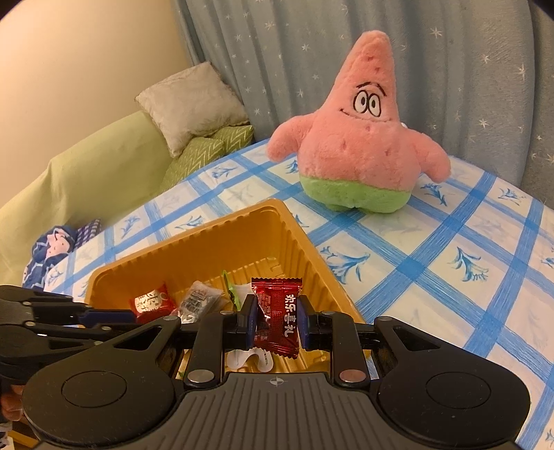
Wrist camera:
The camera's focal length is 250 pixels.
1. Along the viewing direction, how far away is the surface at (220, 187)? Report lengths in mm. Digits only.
487
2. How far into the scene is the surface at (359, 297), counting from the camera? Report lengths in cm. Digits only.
25.9
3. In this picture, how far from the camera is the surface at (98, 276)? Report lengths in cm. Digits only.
27.7
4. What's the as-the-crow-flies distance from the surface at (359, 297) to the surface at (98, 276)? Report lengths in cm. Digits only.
31.9
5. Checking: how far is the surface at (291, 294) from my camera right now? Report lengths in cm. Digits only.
14.5
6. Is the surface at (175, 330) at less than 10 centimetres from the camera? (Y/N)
Y.
